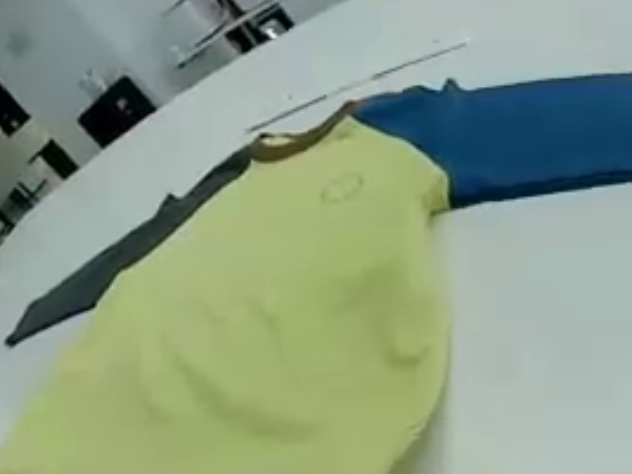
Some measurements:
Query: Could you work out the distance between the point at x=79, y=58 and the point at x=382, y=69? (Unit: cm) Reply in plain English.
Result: The real-world distance between the point at x=79, y=58 and the point at x=382, y=69 is approximately 274.5 cm.
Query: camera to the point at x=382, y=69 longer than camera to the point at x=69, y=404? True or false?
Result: True.
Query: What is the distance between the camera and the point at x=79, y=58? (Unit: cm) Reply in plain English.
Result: The point at x=79, y=58 appears at a camera distance of 265.0 cm.
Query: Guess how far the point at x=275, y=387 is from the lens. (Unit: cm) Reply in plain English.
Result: The point at x=275, y=387 sits 22.0 cm from the camera.
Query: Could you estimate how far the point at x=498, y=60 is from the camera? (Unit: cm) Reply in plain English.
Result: In camera coordinates, the point at x=498, y=60 has a depth of 39.5 cm.
